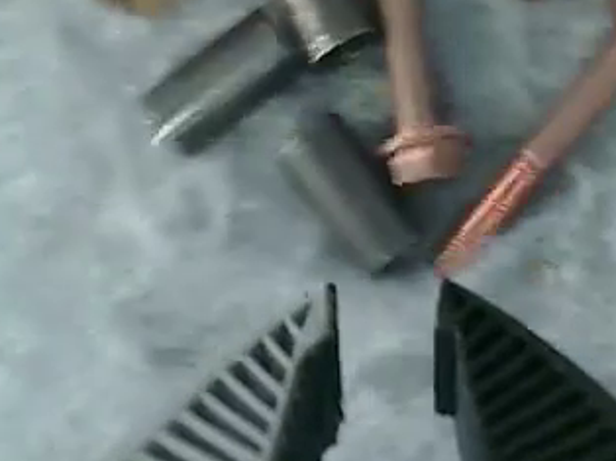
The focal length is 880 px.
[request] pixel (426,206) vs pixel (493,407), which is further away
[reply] pixel (426,206)
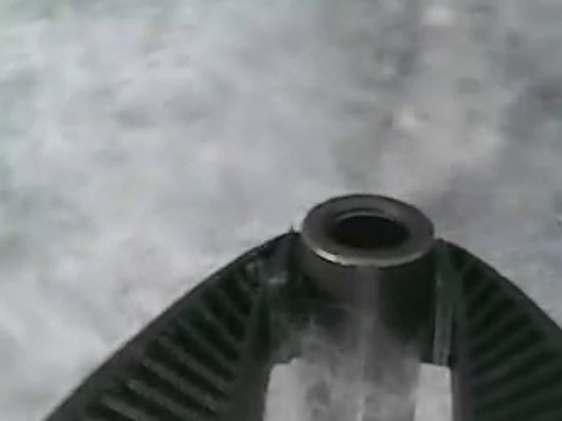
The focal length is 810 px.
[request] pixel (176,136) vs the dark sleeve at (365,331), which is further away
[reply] pixel (176,136)
